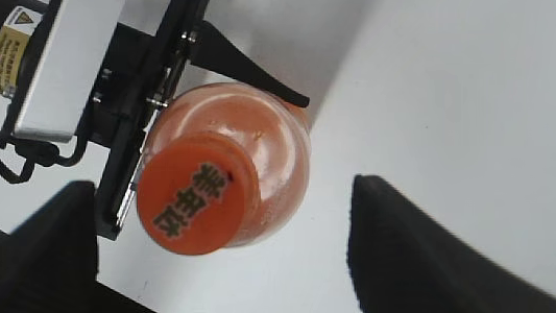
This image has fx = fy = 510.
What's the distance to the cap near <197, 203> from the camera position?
Roughly 12.5 cm.
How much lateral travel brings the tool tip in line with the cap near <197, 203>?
0.7 cm left.
